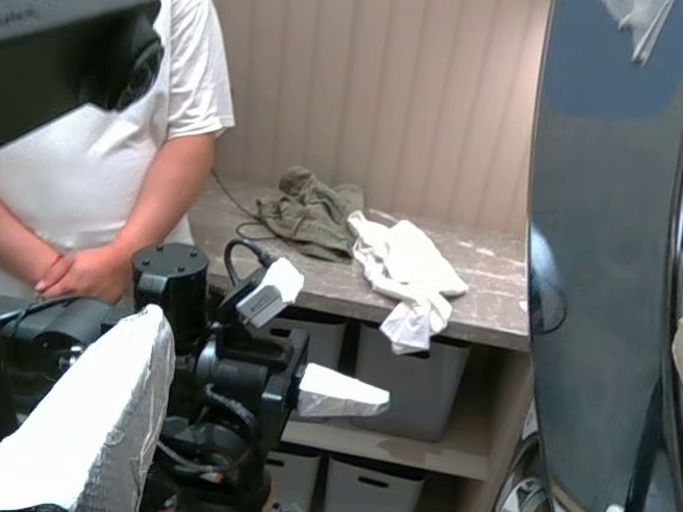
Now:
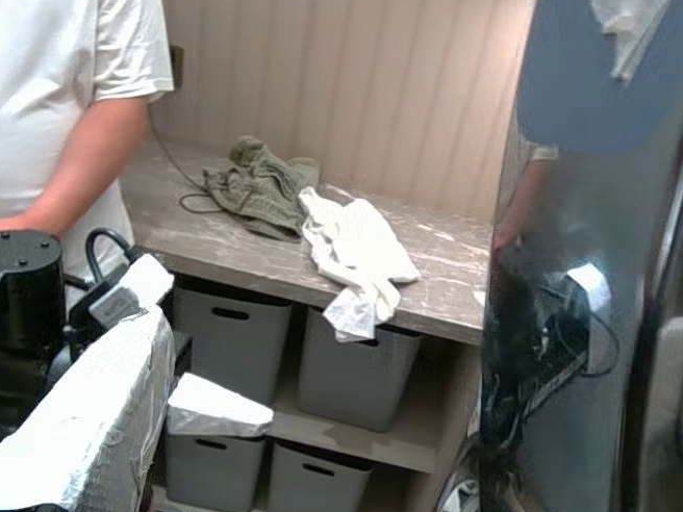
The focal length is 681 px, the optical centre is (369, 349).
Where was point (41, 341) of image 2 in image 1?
[190, 338]
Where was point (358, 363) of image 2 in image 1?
[410, 376]
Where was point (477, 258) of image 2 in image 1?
[518, 270]
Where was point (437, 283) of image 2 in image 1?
[484, 295]
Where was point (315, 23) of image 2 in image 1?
[356, 59]
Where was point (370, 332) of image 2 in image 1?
[425, 343]
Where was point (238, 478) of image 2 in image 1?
[296, 493]
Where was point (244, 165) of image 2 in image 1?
[293, 194]
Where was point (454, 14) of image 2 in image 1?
[486, 44]
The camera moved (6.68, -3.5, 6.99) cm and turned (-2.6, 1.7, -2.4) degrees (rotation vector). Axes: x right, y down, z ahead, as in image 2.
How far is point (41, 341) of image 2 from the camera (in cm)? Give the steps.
In image 1: (190, 338)
Lens distortion: small
Corrected for the turn = (190, 338) rotated by (2.6, -1.7, 2.4) degrees = (169, 299)
Parallax in x = 169 - 41 = 128 px
Pixels from centre = 169 - 369 = -200 px
Depth = (focal length × move right - pixels from centre × move ahead) / parallax = (681 × 6.68 - (-200) × 6.99) / 128 = (4549.08 - (-1398)) / 128 = 5947.08 / 128 = 46.5 cm
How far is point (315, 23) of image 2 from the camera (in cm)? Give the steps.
In image 1: (356, 59)
Lens distortion: small
Corrected for the turn = (356, 59) rotated by (2.6, -1.7, 2.4) degrees = (348, 21)
Parallax in x = 348 - 315 = 33 px
Pixels from centre = 348 - 369 = -21 px
Depth = (focal length × move right - pixels from centre × move ahead) / parallax = (681 × 6.68 - (-21) × 6.99) / 33 = (4549.08 - (-146.79)) / 33 = 4695.87 / 33 = 142.3 cm
